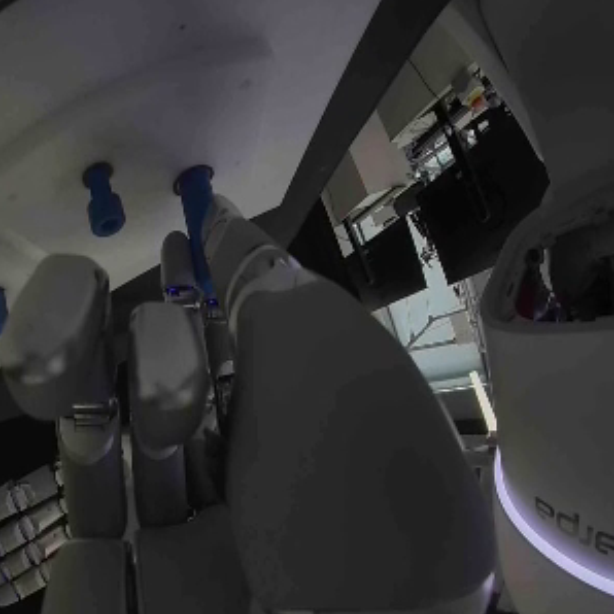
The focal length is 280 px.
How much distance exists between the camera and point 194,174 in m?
0.121

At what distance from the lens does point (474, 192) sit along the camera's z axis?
32.63 inches

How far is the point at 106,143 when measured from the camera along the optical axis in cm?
7.6

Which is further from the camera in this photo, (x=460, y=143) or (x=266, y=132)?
(x=460, y=143)

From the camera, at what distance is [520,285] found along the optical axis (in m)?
0.175

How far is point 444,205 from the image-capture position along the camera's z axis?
3.343 ft

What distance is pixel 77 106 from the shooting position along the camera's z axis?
0.058 m

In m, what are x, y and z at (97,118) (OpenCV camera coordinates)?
(-0.066, -0.051, 0.066)

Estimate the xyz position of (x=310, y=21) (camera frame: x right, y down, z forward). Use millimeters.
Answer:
(4, -89, 88)

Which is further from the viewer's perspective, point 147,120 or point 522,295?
point 522,295

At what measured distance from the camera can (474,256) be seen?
964 millimetres

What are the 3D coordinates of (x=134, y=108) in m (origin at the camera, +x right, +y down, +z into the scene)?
(-0.056, -0.055, 0.074)

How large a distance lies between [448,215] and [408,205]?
910 mm

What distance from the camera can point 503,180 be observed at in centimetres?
79.3

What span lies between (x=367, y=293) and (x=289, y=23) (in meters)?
1.614

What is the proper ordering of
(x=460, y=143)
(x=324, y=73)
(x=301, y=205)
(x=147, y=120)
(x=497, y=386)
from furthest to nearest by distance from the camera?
1. (x=460, y=143)
2. (x=301, y=205)
3. (x=497, y=386)
4. (x=324, y=73)
5. (x=147, y=120)

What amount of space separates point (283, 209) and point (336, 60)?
0.567 feet

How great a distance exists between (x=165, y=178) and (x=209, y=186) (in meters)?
0.022

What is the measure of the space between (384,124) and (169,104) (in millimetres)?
1082

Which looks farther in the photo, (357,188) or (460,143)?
(357,188)

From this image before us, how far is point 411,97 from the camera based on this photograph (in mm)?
856

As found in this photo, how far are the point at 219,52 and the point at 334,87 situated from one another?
0.254ft

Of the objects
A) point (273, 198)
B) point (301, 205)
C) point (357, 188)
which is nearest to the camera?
point (273, 198)
